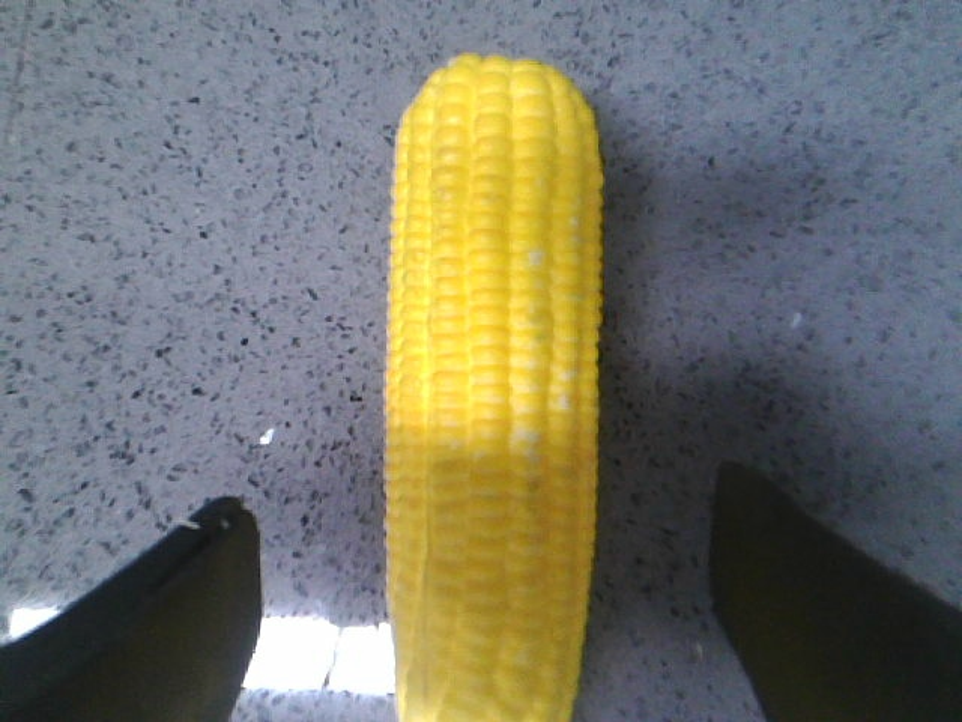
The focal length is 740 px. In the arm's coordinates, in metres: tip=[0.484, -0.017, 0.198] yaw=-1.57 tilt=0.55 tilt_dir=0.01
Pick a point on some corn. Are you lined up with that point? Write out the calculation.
Corn: at (496, 224)
Going straight down, the gripper lands at: (495, 534)
Gap right in the picture ≈ 0.002 m
Gap up in the picture ≈ 0.062 m
Picture right, in the arm's axes = (cos(yaw), sin(yaw)) = (cos(-1.57), sin(-1.57)) = (0.001, -1.000)
Picture up, in the arm's axes = (-sin(yaw), cos(yaw)) = (1.000, 0.001)
Move = gap right × picture right + gap up × picture up = 0.002 × (0.001, -1.000) + 0.062 × (1.000, 0.001) = (0.062, -0.002) m
Goal = tip + move = (0.484, -0.017) + (0.062, -0.002) = (0.546, -0.019) m
Length of the move = √(0.062² + (-0.002)²) = 0.062 m
Lined up (within 0.02 m)? 0.062 ≥ 0.02, so no
